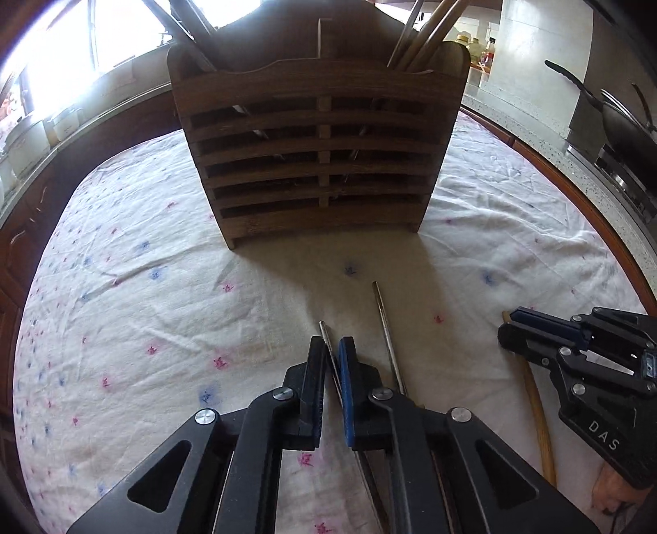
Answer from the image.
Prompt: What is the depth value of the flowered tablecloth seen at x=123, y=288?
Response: approx. 5.5 in

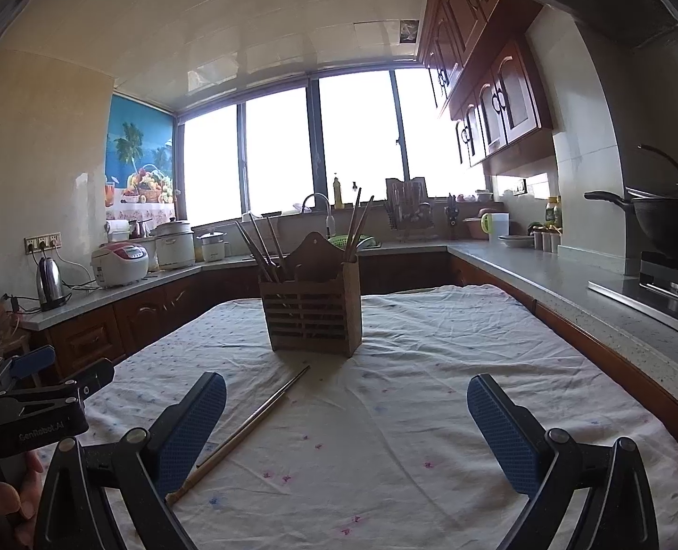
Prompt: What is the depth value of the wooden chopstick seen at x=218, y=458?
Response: approx. 8.2 in

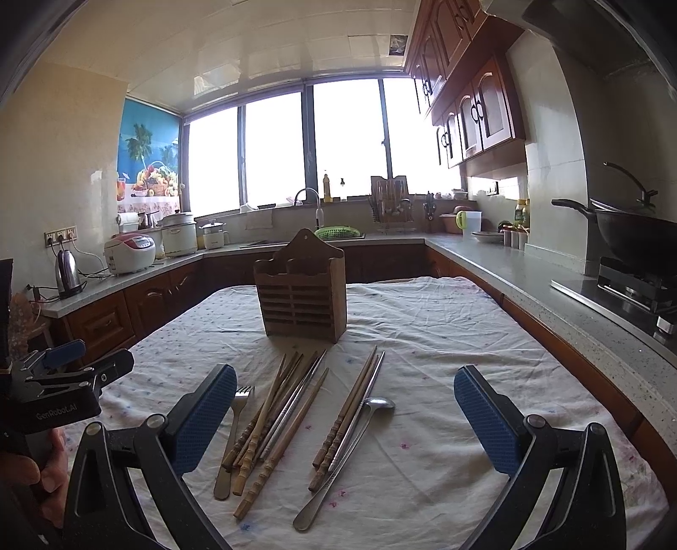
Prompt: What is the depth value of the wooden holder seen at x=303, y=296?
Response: approx. 16.5 in

